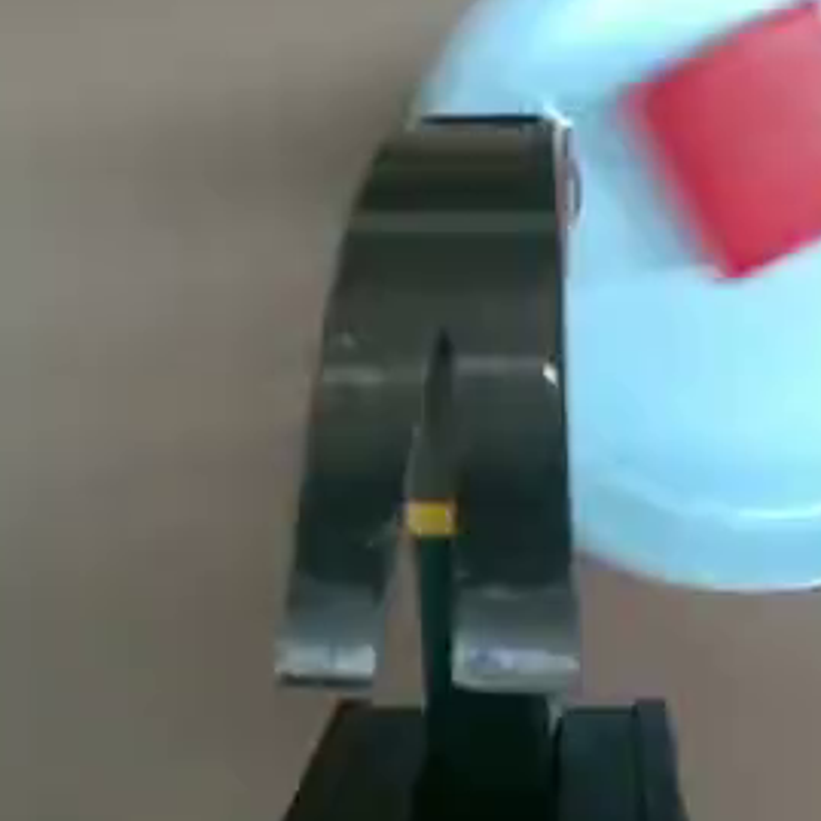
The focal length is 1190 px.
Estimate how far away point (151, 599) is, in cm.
35.2
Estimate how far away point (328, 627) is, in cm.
10.4
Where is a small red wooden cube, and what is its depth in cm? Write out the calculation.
Position in the image: (767, 138)
Edge pixels: (718, 42), (818, 234)
Apparent size = √((818 - 718)² + (234 - 42)²) = 216 px
Real size ≈ 5.1 cm
Distance from the camera = focal length · real size / apparent size = 1190 · 5.1 / 216 = 28.1 cm
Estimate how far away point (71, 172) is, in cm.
32.2
